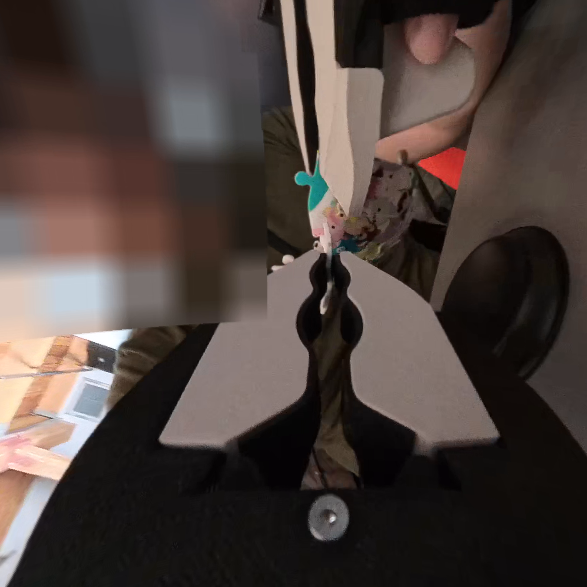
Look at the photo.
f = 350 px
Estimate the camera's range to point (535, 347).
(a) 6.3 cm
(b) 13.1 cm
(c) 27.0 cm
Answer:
b
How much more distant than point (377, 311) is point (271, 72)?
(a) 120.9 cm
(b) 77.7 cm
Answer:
a
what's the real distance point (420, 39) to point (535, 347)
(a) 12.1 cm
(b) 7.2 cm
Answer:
a
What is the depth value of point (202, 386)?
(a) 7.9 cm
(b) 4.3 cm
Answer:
a
